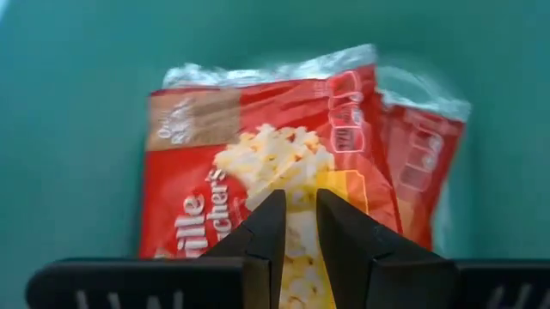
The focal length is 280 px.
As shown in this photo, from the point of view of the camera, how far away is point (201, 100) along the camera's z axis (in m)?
0.128

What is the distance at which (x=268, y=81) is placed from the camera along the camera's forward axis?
131 millimetres

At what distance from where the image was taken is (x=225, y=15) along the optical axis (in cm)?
14.5

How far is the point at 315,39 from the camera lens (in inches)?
5.97

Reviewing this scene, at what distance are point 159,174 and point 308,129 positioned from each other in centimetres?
6.8

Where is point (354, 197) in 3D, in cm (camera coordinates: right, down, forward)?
(3.1, 1.6, 11.3)

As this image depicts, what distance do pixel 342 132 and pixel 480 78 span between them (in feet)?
0.243

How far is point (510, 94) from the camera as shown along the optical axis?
0.390 ft

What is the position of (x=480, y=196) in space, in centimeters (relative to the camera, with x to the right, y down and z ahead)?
(9.6, 1.9, 13.0)

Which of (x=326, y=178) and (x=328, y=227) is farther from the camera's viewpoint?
(x=326, y=178)

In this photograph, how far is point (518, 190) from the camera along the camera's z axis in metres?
0.111

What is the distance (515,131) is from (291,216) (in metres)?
0.101

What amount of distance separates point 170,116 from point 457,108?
133 millimetres

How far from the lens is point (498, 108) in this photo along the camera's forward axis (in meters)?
0.124

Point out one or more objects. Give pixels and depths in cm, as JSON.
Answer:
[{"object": "top bag", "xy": [296, 176], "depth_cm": 11.6}]

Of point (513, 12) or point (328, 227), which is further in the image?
point (513, 12)

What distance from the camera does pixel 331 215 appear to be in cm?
8.3
